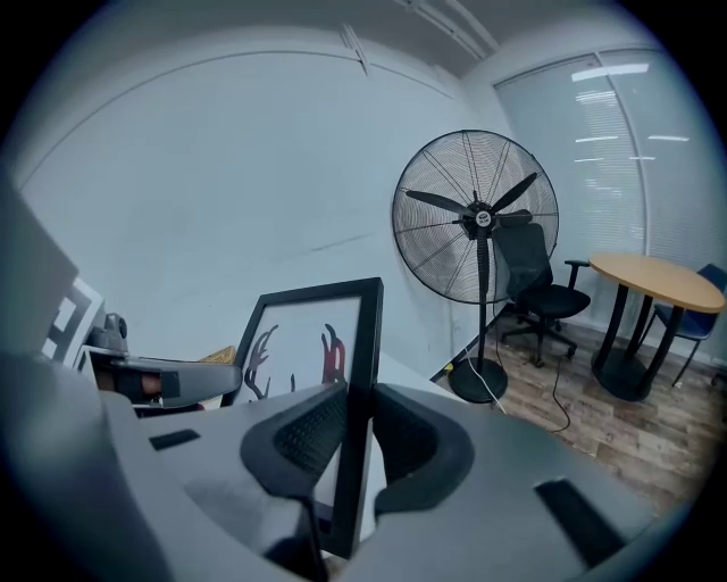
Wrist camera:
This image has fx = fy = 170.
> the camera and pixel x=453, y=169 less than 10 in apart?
no
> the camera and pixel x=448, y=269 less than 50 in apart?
yes
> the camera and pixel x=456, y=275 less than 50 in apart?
yes
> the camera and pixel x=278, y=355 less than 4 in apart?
no
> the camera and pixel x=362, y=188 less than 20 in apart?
no
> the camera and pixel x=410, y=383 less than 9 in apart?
no
